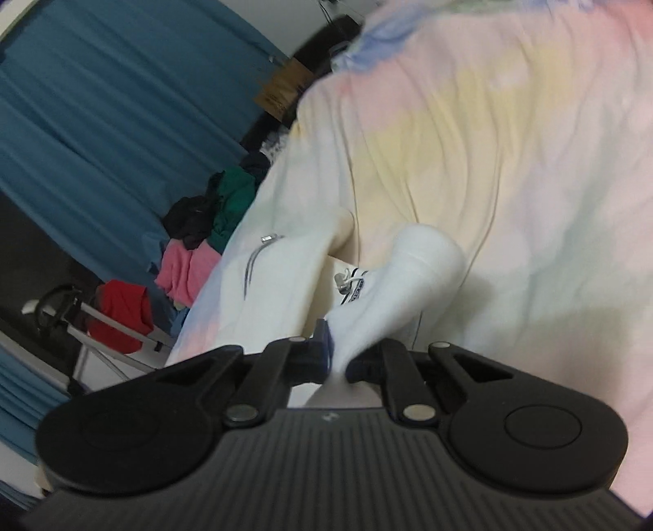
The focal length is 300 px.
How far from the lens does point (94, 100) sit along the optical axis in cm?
102.1

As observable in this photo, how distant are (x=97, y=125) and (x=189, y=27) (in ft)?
2.43

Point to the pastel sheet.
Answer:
[510,143]

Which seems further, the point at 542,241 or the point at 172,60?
the point at 172,60

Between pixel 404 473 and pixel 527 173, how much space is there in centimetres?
25.4

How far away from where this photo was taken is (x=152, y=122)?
1217 millimetres

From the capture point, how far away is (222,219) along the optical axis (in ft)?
3.47

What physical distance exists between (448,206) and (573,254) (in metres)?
0.12

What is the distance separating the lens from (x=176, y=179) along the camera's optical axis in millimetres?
1359

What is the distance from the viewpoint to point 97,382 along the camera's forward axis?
4.278 ft

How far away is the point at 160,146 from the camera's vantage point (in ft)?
4.23

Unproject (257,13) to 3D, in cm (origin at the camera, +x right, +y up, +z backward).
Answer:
(-42.7, 138.1, -126.3)

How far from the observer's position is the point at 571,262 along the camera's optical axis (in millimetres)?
156

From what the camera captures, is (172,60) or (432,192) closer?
(432,192)

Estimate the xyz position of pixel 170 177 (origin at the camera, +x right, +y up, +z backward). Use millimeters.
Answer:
(-822, 409, -1343)

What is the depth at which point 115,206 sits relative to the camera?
122.3 cm

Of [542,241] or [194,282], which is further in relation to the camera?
[194,282]

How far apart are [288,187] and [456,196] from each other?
0.29 m

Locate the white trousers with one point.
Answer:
[408,278]
